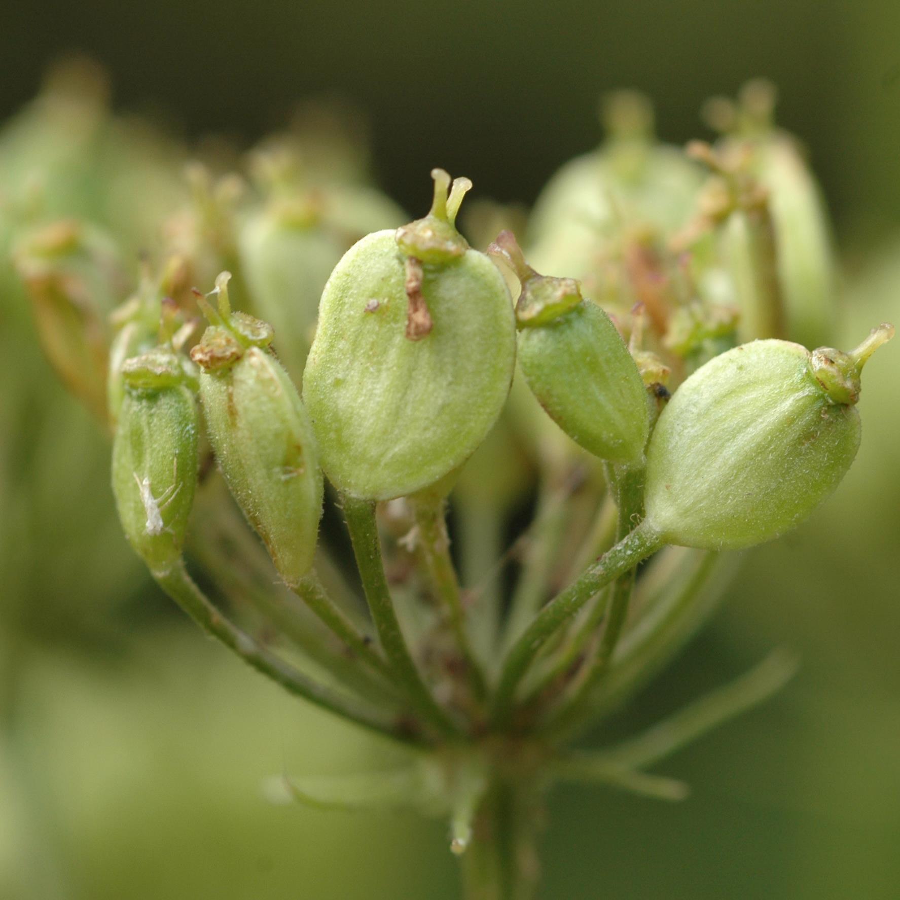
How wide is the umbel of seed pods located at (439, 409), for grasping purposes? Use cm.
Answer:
2
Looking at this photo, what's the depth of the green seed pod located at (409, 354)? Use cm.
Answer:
6
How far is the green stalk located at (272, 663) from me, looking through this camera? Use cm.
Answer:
6
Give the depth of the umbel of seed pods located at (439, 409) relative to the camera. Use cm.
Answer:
6
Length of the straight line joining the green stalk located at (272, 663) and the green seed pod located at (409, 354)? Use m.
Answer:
0.01
